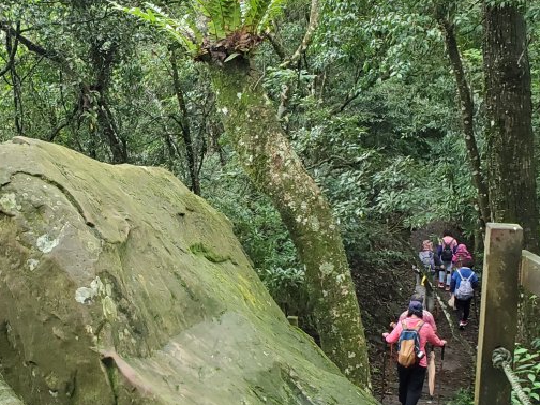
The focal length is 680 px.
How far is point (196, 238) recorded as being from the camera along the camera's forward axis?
6493mm

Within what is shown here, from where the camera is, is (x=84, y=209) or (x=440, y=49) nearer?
(x=84, y=209)

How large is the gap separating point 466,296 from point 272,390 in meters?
8.60

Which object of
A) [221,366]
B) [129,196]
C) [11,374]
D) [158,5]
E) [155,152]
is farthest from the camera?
[155,152]

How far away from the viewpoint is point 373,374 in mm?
11142

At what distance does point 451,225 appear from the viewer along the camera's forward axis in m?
19.0

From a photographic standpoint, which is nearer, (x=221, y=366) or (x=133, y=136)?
(x=221, y=366)

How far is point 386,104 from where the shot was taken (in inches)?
589

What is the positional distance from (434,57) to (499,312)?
7755mm

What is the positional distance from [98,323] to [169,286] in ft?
3.92

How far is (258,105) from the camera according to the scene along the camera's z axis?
7.13 meters

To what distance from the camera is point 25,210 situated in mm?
4100

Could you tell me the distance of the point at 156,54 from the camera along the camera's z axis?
11.1 metres

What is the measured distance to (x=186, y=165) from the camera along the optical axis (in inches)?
477

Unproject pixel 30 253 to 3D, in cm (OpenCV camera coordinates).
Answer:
(-147, 31, 399)

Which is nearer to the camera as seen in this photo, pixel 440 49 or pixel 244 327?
pixel 244 327

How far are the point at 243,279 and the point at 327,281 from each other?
100cm

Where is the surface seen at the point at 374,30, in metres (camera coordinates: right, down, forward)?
(1.27, -2.16, 8.73)

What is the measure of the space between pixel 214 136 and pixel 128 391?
9537 millimetres

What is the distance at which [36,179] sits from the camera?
430 centimetres

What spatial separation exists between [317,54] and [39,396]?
8276 mm

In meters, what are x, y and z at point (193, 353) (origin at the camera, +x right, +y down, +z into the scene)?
(-0.55, 1.07, 4.79)

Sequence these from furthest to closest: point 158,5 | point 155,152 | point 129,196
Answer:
point 155,152, point 158,5, point 129,196
